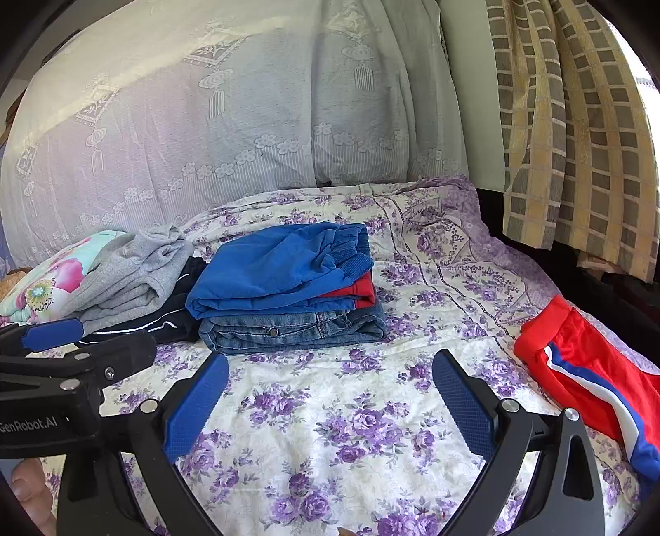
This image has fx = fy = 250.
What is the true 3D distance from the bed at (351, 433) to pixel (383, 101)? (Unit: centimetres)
70.4
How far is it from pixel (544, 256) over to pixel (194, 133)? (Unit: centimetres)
87.0
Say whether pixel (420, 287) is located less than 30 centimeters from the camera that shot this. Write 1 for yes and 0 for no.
0
